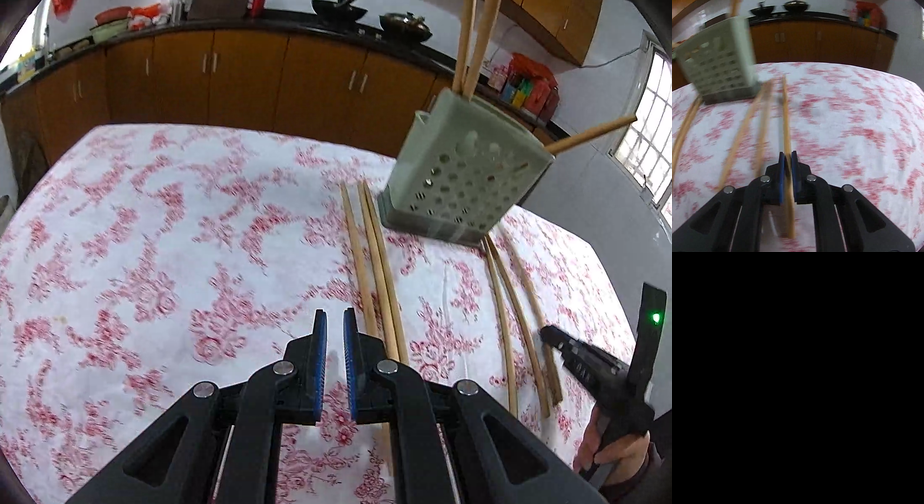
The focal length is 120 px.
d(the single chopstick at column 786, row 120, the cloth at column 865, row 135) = 113 mm
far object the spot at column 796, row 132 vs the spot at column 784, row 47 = the spot at column 784, row 47
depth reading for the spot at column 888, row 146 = 134 mm
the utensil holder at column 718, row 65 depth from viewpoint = 132 mm
